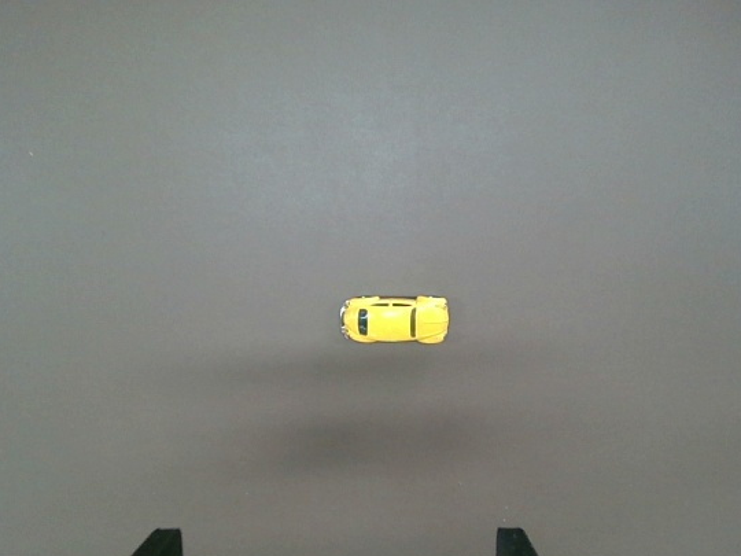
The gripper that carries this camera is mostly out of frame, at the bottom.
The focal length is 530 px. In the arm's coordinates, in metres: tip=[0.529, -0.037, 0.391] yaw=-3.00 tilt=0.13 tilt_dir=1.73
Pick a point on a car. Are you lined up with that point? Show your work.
Car: at (395, 319)
Spot straight below the gripper: (363, 319)
Offset right in the image ≈ 0.031 m
Offset up in the image ≈ 0.001 m
Image right, in the arm's axes = (cos(yaw), sin(yaw)) = (cos(-3.00), sin(-3.00)) = (-0.990, -0.141)
Image up, in the arm's axes = (-sin(yaw), cos(yaw)) = (0.141, -0.990)
Move = offset right * image right + offset up * image up = 0.031 * (-0.990, -0.141) + 0.001 * (0.141, -0.990) = (-0.031, -0.005) m
New position = tip + move = (0.529, -0.037) + (-0.031, -0.005) = (0.498, -0.042) m
Length of the move = sqrt((-0.031)^2 + (-0.005)^2) = 0.031 m
Lined up (within 0.02 m)? 0.031 >= 0.02, so no
